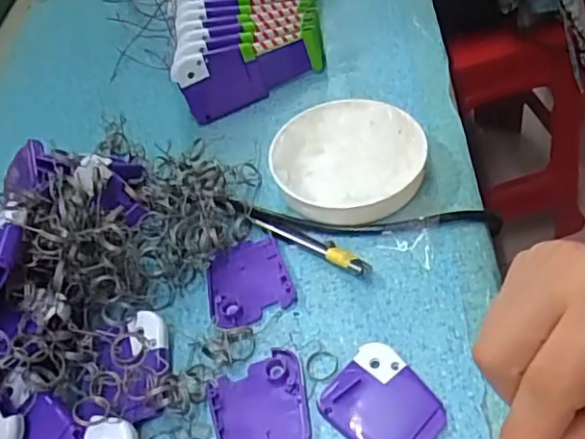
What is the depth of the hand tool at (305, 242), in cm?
38.1
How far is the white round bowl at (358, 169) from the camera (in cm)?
41.3
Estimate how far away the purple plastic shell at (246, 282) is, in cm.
37.5
